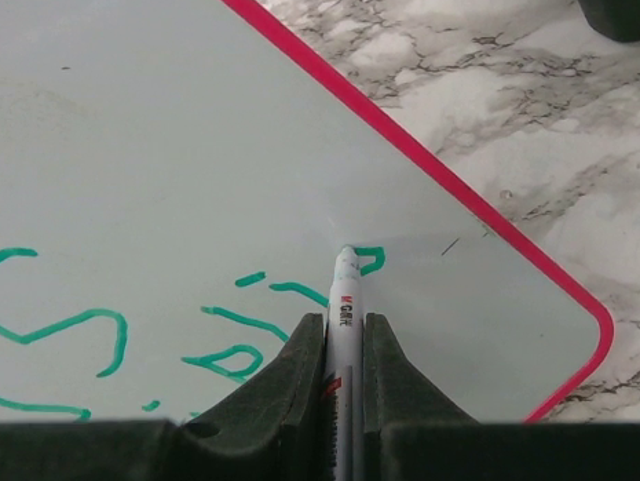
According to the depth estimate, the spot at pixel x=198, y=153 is 6.2 inches from the camera.
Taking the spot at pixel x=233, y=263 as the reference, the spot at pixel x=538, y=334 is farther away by 1.1 inches.
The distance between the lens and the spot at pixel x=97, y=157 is 6.1 inches.
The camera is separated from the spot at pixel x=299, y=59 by 5.8 inches.
